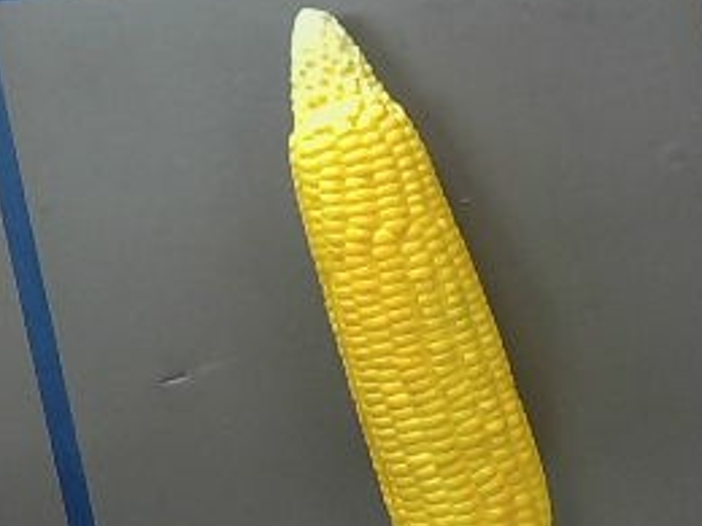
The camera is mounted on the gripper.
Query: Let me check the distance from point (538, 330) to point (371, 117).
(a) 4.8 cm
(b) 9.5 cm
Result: (b) 9.5 cm
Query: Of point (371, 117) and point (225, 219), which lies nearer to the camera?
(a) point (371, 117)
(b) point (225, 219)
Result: (a) point (371, 117)
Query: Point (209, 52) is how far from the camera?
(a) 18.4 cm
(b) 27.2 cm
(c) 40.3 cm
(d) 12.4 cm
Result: (c) 40.3 cm
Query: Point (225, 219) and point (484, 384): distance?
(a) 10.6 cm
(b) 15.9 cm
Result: (a) 10.6 cm
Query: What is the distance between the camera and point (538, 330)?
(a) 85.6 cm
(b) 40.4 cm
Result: (b) 40.4 cm
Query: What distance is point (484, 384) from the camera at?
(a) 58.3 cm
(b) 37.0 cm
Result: (b) 37.0 cm
